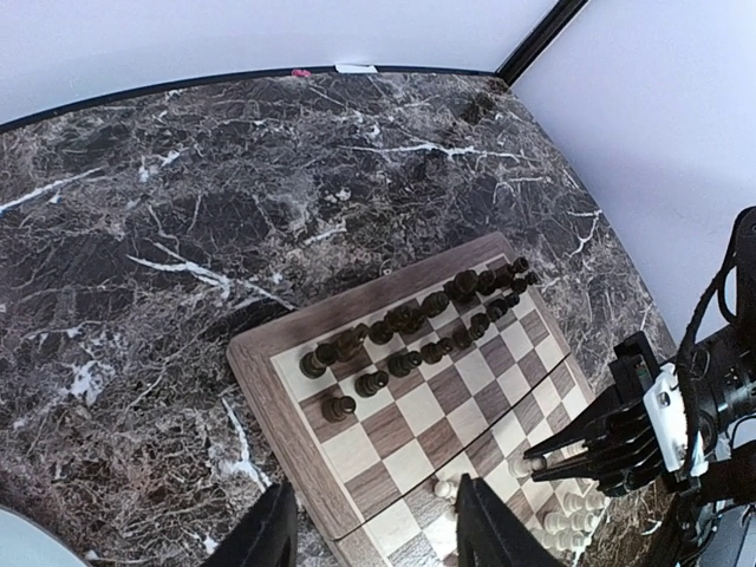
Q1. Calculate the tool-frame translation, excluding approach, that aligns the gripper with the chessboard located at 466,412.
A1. 2.8 inches right, 4.7 inches down.

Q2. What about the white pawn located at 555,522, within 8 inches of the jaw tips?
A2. No.

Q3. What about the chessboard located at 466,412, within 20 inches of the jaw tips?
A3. Yes.

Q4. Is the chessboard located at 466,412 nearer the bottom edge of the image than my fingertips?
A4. No.

